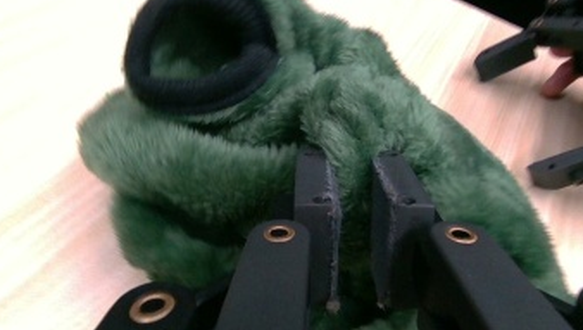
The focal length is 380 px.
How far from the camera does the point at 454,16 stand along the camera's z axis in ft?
1.045

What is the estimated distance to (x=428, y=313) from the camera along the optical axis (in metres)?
0.070

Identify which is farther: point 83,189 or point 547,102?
point 547,102

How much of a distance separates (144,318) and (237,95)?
0.064m

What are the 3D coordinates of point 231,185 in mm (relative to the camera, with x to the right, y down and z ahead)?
(-16, 6, 106)

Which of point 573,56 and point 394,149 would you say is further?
point 573,56

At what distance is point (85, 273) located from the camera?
15.3 centimetres

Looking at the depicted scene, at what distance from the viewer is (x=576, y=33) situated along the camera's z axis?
22.0cm

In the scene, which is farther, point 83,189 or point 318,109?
point 83,189

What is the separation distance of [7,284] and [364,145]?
0.144 meters

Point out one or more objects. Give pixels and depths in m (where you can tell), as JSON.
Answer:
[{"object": "green plush garment", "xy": [328, 133], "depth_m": 0.099}, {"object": "black ribbed elastic cuff", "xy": [199, 52]}]

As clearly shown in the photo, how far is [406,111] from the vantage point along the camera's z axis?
0.330 ft

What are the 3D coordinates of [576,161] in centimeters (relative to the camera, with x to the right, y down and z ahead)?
(14.9, -0.2, 18.6)

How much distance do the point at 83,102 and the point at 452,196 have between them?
0.628ft

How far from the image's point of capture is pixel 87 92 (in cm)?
20.9

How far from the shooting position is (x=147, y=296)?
0.059 metres

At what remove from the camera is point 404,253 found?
7.8 cm

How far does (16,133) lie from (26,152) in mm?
14
